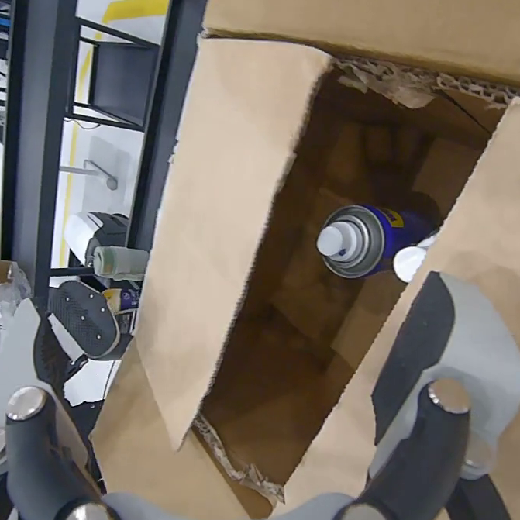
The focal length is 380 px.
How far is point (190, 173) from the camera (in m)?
0.238
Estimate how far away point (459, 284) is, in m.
0.082
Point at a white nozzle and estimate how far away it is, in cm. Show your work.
Position in the image: (339, 239)
Edges: (317, 239), (361, 239)
Size in the image = 361 − 317 = 44 px
Real size ≈ 2.5 cm
Depth = focal length × real size / size in the image = 380 × 2.5 / 44 = 21.6 cm
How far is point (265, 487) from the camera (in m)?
0.227
